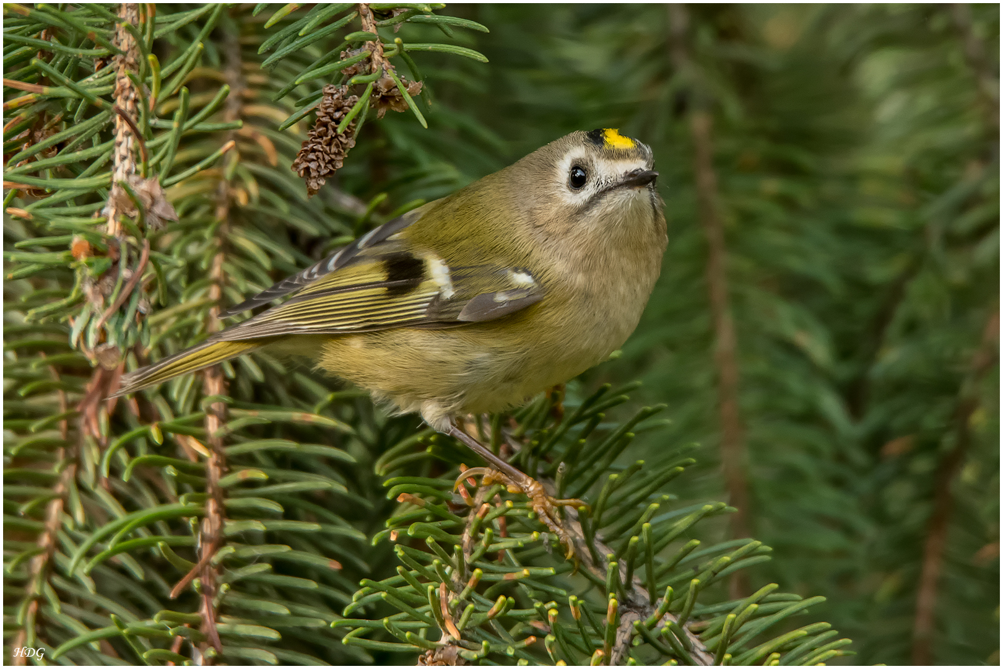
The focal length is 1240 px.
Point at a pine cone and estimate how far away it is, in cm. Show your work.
Position in the image: (326, 139)
Opposite edges: (308, 192), (344, 87)
Size in the image = √((344 − 308)² + (192 − 87)²) = 111 px
Real size ≈ 1.4 cm
Distance from the camera = focal length × real size / size in the image = 1240 × 1.4 / 111 = 15.6 cm
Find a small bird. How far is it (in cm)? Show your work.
Position in the image: (473, 293)
Opposite edges: (116, 393), (662, 225)
Size in the image = √((662 − 116)² + (393 − 225)²) = 571 px
Real size ≈ 9.3 cm
Distance from the camera = focal length × real size / size in the image = 1240 × 9.3 / 571 = 20.2 cm
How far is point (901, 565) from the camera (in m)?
0.204
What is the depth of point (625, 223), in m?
0.201
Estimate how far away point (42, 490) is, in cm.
16.3
